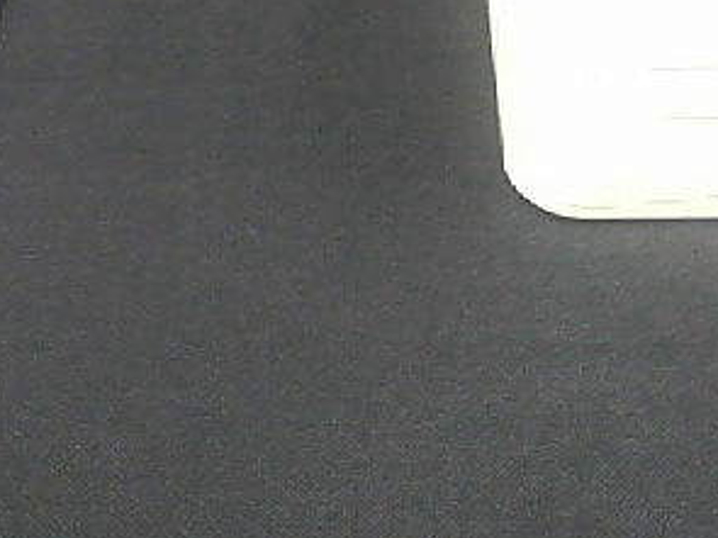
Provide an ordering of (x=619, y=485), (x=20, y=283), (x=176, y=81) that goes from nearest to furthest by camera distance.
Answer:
(x=619, y=485), (x=20, y=283), (x=176, y=81)

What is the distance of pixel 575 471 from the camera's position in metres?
0.410

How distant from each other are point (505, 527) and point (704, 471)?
72 mm

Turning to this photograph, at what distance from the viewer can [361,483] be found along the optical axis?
40.8cm

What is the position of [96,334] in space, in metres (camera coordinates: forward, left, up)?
(0.454, 0.097, -0.024)

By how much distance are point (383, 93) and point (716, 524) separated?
0.242 m

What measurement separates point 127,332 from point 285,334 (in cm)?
5.8

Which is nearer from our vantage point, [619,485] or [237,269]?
[619,485]

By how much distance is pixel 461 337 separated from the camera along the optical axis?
1.475 feet

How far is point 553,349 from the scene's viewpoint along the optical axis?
0.444m

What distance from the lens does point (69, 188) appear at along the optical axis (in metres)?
0.505

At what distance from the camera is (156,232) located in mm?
488

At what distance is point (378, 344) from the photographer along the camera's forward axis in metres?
0.448

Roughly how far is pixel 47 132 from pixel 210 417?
0.168m

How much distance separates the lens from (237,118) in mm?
531

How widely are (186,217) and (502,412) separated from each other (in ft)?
0.506

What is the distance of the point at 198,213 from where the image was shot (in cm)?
49.5

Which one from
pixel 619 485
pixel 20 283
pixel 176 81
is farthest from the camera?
pixel 176 81

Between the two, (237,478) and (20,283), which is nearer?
(237,478)

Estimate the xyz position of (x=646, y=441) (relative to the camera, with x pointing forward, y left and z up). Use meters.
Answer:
(0.417, -0.100, -0.060)

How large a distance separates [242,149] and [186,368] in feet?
0.380

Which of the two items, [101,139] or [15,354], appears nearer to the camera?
[15,354]

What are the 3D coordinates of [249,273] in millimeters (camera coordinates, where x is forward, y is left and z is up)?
(473, 42, -2)
